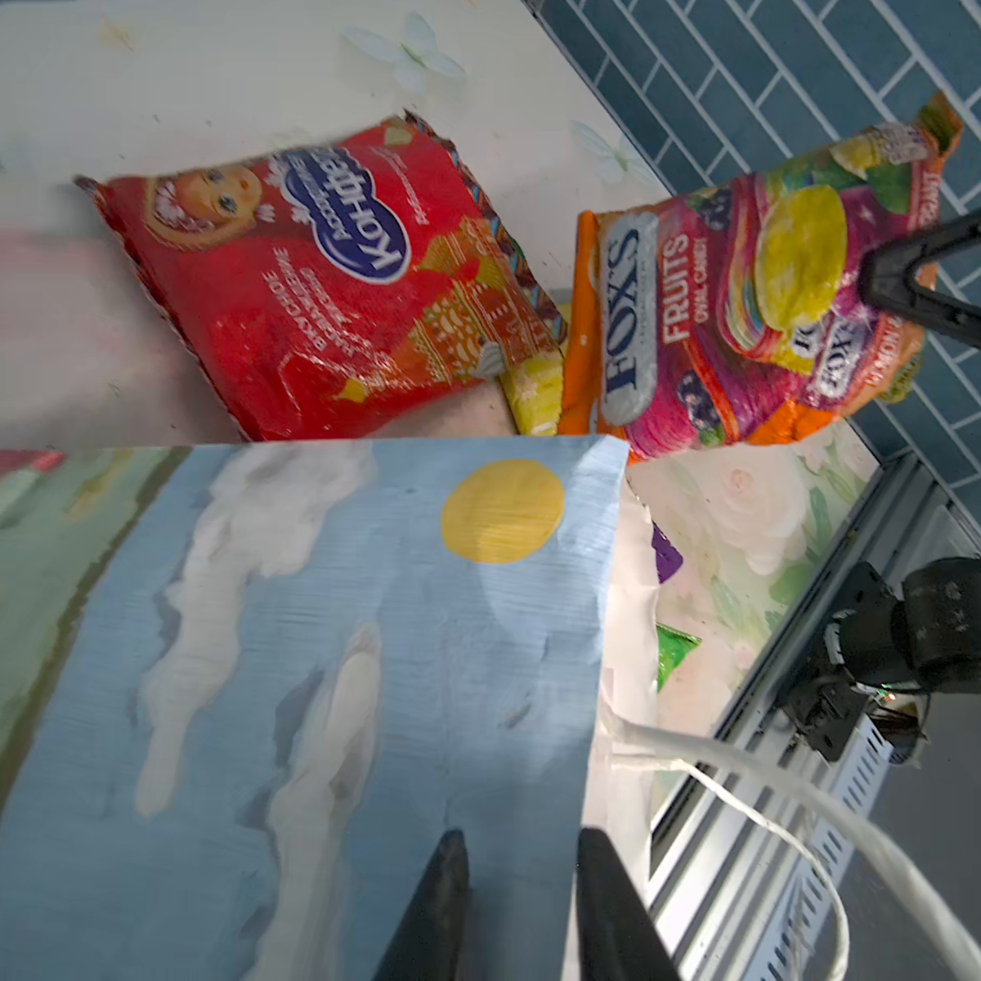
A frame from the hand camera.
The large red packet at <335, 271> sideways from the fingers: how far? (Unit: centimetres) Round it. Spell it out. left by eleven centimetres
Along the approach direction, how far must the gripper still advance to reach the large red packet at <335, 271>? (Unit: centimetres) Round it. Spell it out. twenty-nine centimetres
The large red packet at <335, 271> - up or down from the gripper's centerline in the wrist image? up
